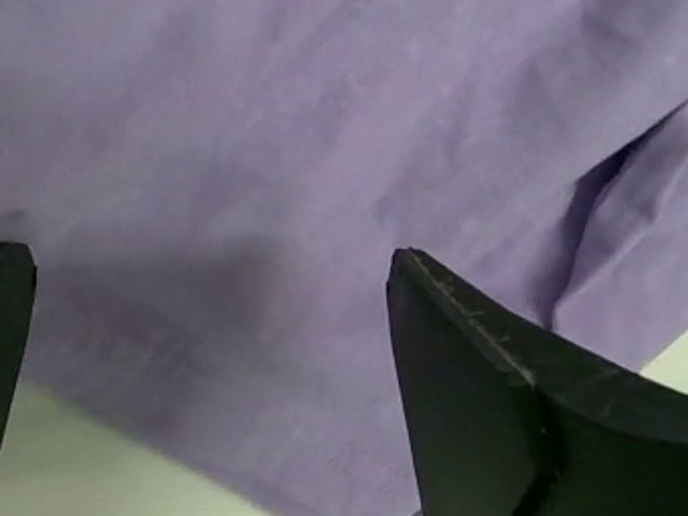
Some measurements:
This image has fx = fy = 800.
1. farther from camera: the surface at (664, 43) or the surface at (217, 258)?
the surface at (664, 43)
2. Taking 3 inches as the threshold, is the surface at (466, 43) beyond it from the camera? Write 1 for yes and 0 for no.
1
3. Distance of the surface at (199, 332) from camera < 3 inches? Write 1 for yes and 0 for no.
0
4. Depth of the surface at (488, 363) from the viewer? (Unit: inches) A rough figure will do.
4 inches
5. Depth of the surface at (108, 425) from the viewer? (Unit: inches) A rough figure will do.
7 inches
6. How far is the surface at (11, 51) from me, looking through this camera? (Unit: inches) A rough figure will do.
5 inches
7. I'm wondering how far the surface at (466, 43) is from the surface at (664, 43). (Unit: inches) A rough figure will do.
2 inches
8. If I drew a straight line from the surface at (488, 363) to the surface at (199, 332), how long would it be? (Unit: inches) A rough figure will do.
4 inches
